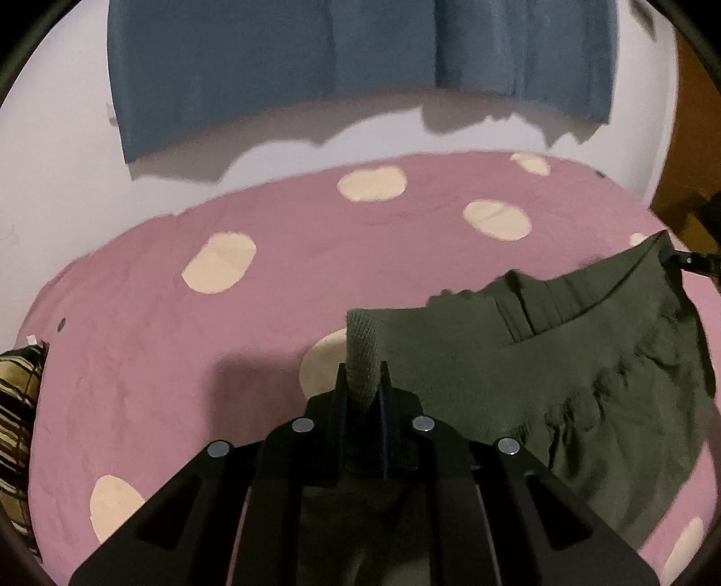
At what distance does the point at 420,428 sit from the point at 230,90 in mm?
540

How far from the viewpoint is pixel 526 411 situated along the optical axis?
0.144m

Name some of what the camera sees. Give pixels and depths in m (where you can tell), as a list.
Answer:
- blue curtain [271,59]
- pink spotted bedspread [158,361]: 0.230 m
- olive-green garment [563,383]: 0.150 m

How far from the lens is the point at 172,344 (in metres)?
0.242

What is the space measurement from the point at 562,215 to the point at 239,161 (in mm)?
661

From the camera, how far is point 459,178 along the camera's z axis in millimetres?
405

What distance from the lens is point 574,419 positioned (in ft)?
0.441

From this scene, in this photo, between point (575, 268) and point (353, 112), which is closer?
point (575, 268)

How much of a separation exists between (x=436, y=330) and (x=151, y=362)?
0.940 feet

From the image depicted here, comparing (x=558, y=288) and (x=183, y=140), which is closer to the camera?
(x=558, y=288)

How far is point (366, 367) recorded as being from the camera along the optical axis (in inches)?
4.03

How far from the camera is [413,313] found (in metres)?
0.215

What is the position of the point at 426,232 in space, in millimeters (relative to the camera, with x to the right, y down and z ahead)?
(81, -88, 332)

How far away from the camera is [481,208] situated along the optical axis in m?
0.362

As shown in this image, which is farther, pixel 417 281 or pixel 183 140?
pixel 183 140

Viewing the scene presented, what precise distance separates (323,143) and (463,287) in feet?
1.605

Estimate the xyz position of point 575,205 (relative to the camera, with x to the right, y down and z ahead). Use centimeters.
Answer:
(40.3, -18.2, 37.8)

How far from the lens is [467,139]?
63.3cm
